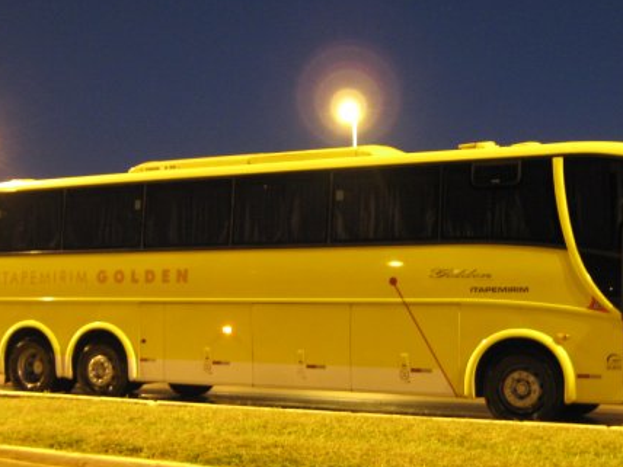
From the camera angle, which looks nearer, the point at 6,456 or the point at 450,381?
the point at 6,456

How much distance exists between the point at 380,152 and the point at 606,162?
3372 millimetres

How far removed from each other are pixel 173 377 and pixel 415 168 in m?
5.26

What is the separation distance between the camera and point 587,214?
12.0 meters

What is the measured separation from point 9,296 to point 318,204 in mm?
6403

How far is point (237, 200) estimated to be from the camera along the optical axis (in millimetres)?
14949

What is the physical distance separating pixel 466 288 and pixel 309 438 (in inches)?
148

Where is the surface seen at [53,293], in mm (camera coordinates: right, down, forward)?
(-4493, 1040, 16535)

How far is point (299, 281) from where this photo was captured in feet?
46.2

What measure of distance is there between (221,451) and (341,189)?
5.61 m

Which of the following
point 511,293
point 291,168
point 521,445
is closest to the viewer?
point 521,445

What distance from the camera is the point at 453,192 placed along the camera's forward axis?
13071 millimetres

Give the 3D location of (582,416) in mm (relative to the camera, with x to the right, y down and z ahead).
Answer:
(3874, 2616, 13331)

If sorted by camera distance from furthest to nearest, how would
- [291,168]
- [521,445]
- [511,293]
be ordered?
[291,168] > [511,293] > [521,445]

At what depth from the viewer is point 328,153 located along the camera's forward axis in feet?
47.3

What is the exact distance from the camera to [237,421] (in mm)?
11288

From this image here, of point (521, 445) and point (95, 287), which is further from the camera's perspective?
point (95, 287)

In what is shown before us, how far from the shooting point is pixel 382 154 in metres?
13.9

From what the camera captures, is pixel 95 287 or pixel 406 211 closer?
pixel 406 211

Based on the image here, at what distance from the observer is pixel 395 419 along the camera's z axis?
11.2m

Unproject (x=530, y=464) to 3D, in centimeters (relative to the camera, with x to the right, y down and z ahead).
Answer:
(192, 203, 820)

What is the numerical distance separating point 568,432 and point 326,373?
4.57m

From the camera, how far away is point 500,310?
40.8ft
